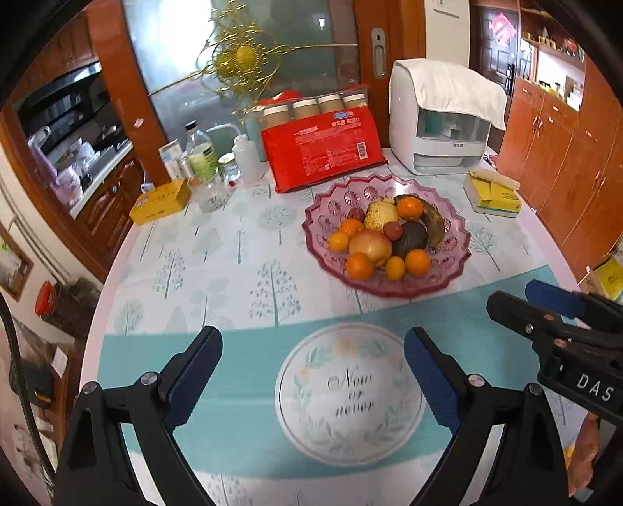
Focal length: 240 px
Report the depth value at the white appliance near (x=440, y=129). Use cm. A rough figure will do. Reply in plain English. The white appliance near (x=440, y=129) has a depth from the camera of 43 cm.
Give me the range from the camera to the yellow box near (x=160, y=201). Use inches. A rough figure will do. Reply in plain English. The yellow box near (x=160, y=201) appears at a camera distance of 22 in.
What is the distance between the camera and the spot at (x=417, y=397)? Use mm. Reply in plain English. The range from the camera to the spot at (x=417, y=397) is 262 mm.
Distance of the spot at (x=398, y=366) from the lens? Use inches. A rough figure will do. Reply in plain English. Seen from the camera, the spot at (x=398, y=366) lies at a depth of 12 in.
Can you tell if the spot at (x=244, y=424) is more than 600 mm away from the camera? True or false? False
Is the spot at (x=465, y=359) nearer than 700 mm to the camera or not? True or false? True
